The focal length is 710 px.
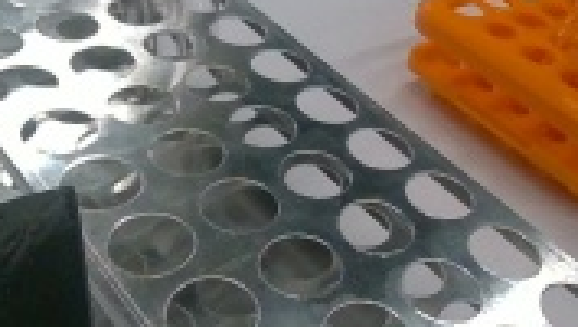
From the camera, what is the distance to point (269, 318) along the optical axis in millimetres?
147

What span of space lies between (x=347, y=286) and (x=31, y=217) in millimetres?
89

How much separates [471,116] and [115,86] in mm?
178

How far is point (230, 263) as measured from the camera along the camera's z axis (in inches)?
6.22

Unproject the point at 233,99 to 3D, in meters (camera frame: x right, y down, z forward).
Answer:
(-0.015, -0.018, 0.207)

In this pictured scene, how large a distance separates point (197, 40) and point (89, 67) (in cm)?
3.5

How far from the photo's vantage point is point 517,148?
1.010 ft

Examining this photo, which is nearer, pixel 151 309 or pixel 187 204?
pixel 151 309

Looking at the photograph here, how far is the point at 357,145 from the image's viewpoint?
0.199m

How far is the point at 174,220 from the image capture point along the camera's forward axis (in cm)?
16.6

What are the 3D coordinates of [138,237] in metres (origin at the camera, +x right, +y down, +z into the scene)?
(-0.033, 0.016, 0.161)

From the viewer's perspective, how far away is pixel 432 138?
33.1 centimetres

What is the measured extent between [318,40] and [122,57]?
185 millimetres

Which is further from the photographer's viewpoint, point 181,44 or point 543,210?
point 543,210

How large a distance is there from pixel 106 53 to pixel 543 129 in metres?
0.189

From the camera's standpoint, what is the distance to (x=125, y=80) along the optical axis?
208mm

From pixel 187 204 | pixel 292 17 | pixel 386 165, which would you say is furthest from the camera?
pixel 292 17

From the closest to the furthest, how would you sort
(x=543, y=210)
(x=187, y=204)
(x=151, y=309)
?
(x=151, y=309), (x=187, y=204), (x=543, y=210)

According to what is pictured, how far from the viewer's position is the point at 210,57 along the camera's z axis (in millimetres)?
224

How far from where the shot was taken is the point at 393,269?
6.38 inches

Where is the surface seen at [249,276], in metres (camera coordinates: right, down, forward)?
(-0.008, 0.025, 0.156)

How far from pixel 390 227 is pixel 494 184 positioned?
152 mm

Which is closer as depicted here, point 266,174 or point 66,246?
point 66,246
